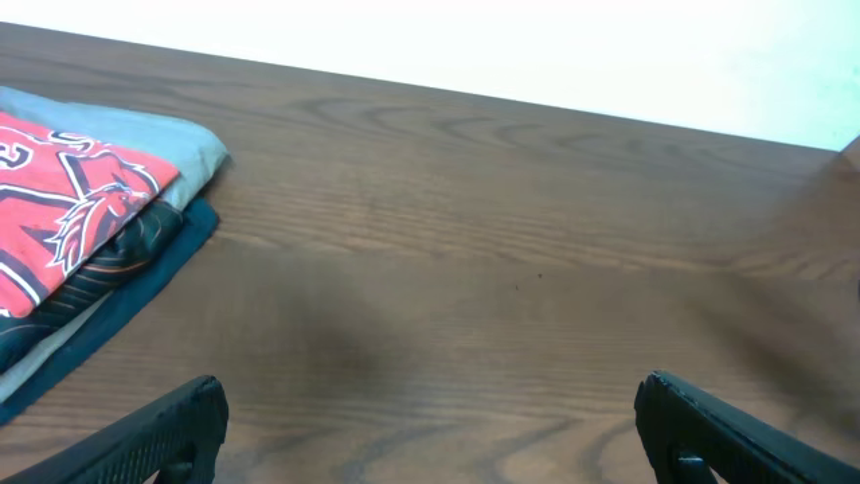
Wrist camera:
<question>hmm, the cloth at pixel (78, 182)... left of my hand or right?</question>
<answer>left</answer>
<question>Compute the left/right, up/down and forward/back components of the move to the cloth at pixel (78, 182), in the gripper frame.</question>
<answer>Left: 26.2 centimetres, then down: 2.8 centimetres, then forward: 23.5 centimetres.</answer>
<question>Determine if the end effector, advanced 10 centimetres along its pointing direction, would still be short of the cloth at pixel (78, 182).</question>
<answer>Yes.</answer>
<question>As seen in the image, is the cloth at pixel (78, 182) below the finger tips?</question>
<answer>No.</answer>
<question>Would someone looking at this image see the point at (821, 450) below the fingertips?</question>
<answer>Yes.</answer>
